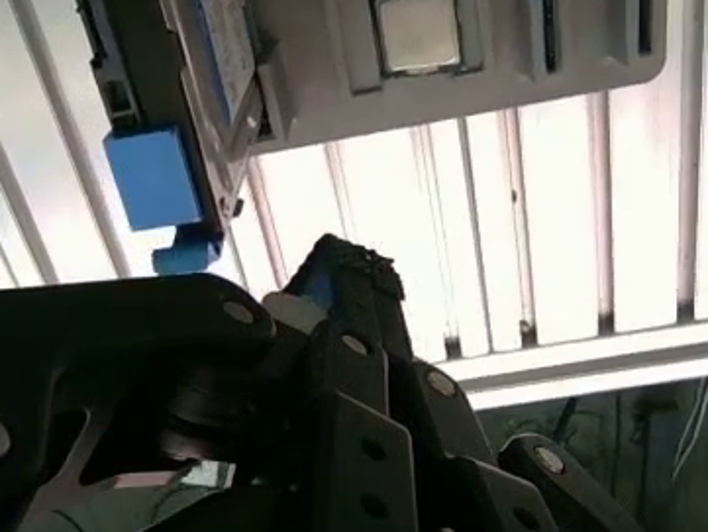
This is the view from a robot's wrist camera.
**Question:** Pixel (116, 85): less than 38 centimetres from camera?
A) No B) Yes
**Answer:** B) Yes

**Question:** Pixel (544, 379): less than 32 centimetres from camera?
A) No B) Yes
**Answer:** A) No

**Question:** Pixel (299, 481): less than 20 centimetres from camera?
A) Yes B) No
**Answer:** A) Yes

